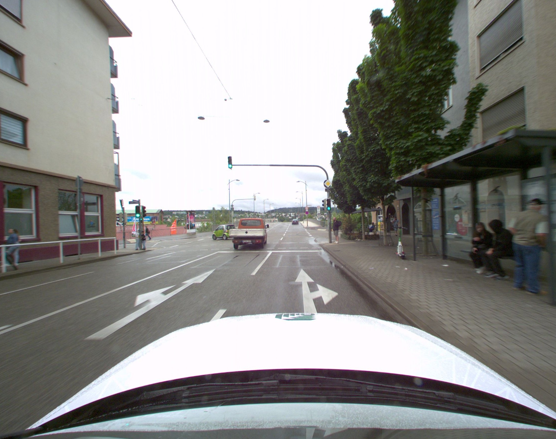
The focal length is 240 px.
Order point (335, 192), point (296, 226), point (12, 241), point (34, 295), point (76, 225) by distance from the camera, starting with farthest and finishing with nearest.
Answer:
1. point (296, 226)
2. point (335, 192)
3. point (76, 225)
4. point (12, 241)
5. point (34, 295)

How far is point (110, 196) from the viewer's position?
17684 mm

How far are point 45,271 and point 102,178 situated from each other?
8573mm

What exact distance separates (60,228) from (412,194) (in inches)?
697

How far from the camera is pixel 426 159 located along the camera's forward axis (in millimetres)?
8324

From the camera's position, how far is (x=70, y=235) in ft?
48.4

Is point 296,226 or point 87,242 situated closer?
point 87,242

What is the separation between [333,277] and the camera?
6692 mm

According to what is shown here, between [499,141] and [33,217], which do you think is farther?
[33,217]

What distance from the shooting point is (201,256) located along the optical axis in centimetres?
1203

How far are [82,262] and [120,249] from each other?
663 cm

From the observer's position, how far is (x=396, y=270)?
6.65m

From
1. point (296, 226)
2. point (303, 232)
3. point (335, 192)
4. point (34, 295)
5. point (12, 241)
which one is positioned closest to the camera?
point (34, 295)

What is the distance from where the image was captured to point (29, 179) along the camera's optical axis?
12509 millimetres

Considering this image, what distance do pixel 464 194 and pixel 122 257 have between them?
63.2 ft

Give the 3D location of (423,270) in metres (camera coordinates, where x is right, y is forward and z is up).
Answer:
(4.05, 6.47, -1.41)

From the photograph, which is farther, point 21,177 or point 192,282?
point 21,177

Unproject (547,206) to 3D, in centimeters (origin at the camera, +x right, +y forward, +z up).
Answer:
(441, 369, 21)

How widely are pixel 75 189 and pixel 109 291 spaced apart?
12.6 metres

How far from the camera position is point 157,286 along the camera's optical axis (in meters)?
6.28

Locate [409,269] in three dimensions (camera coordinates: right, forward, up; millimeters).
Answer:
(3814, 6749, -1416)

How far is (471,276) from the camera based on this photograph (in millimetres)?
5518

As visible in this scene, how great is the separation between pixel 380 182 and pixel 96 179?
58.0 ft
